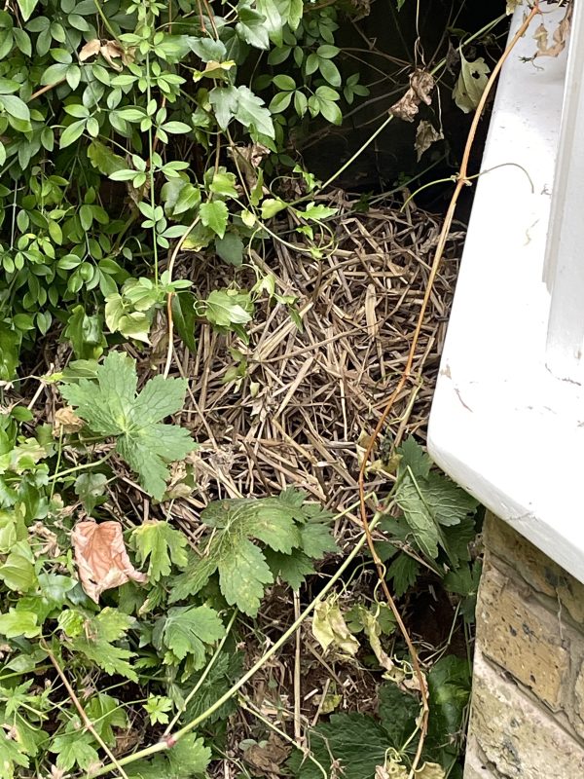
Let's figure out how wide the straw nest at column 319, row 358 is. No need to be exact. approx. 367 millimetres
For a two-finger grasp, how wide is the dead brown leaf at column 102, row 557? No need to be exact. approx. 59 millimetres
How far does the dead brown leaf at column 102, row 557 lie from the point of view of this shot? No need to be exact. approx. 1039 millimetres
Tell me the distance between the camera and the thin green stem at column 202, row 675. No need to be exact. approx. 1049 millimetres
